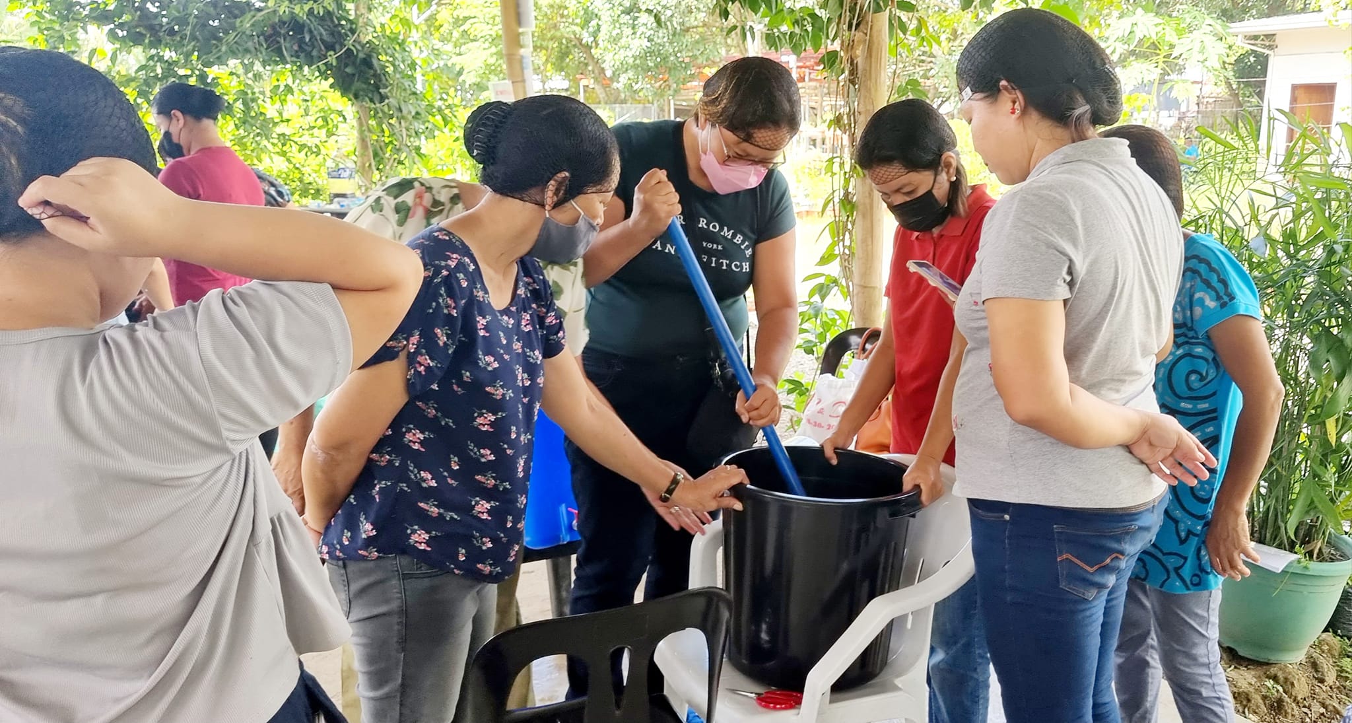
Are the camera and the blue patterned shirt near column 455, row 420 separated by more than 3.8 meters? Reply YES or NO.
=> NO
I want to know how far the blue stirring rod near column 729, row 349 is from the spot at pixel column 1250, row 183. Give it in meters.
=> Approximately 1.94 meters
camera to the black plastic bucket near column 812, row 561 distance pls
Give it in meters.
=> Approximately 2.13 meters
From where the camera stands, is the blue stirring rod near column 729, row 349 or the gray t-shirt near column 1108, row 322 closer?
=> The gray t-shirt
